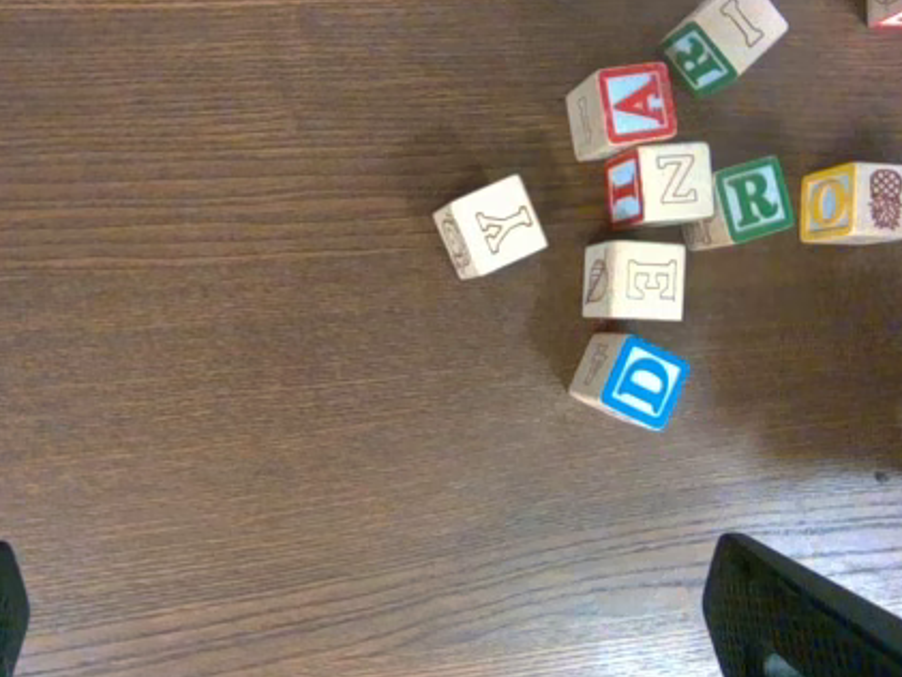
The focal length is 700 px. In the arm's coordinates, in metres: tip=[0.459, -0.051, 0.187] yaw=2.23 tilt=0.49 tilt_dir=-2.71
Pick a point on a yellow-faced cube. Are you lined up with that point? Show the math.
Yellow-faced cube: pixel (862, 198)
Spot straight below the gripper: (313, 420)
Error right in the picture ~ 0.225 m
Error up in the picture ~ 0.093 m
Picture right, in the arm's axes = (cos(yaw), sin(yaw)) = (cos(2.23), sin(2.23)) = (-0.612, 0.790)
Picture up, in the arm's axes = (-sin(yaw), cos(yaw)) = (-0.790, -0.612)
Move = error right * picture right + error up * picture up = 0.225 * (-0.612, 0.790) + 0.093 * (-0.790, -0.612) = (-0.211, 0.121) m
New position = tip + move = (0.459, -0.051) + (-0.211, 0.121) = (0.248, 0.070) m
Distance to move = sqrt((-0.211)**2 + 0.121**2) = 0.243 m
Lined up (within 0.02 m)? 0.243 >= 0.02, so no
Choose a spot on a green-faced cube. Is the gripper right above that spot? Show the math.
Green-faced cube: pixel (750, 215)
Spot straight below the gripper: (313, 420)
Error right in the picture ~ 0.175 m
Error up in the picture ~ 0.085 m
Picture right, in the arm's axes = (cos(yaw), sin(yaw)) = (cos(2.23), sin(2.23)) = (-0.612, 0.790)
Picture up, in the arm's axes = (-sin(yaw), cos(yaw)) = (-0.790, -0.612)
Move = error right * picture right + error up * picture up = 0.175 * (-0.612, 0.790) + 0.085 * (-0.790, -0.612) = (-0.174, 0.086) m
New position = tip + move = (0.459, -0.051) + (-0.174, 0.086) = (0.285, 0.035) m
Distance to move = sqrt((-0.174)**2 + 0.086**2) = 0.194 m
Lined up (within 0.02 m)? 0.194 >= 0.02, so no
